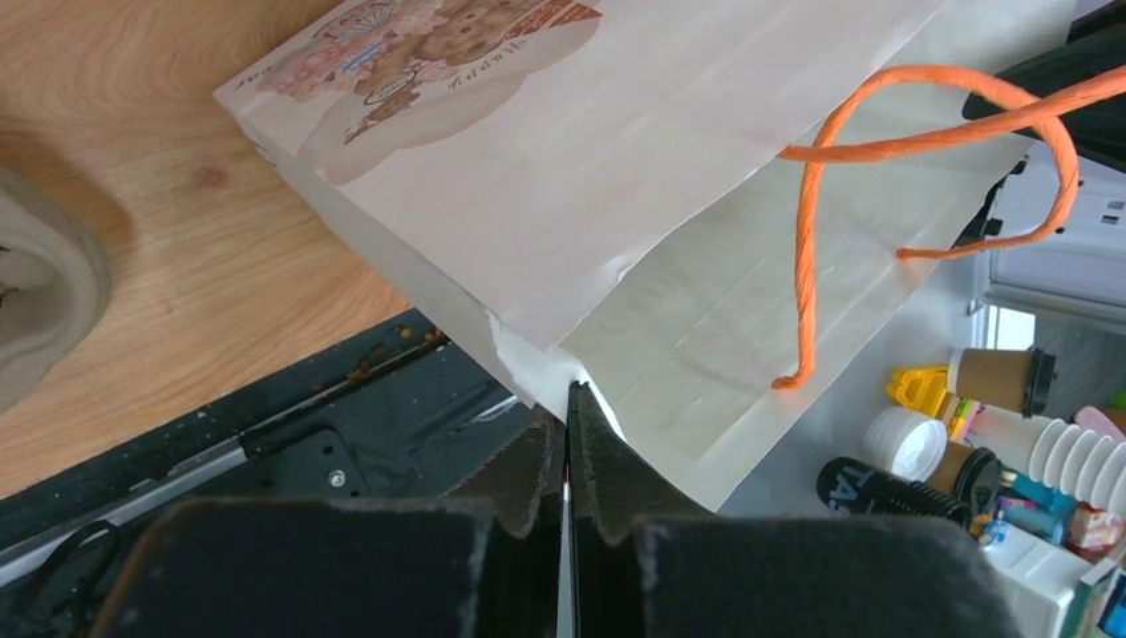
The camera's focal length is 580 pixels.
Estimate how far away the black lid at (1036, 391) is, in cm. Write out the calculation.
Real size ≈ 7.7 cm
Endpoints: (1031, 416), (1045, 354)
Apparent size = √((1045 − 1031)² + (416 − 354)²) = 64 px
Depth = focal length × real size ÷ apparent size = 580 × 7.7 ÷ 64 = 69.8 cm
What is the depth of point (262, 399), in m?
0.363
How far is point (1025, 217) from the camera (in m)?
0.426
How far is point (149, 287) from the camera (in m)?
0.305
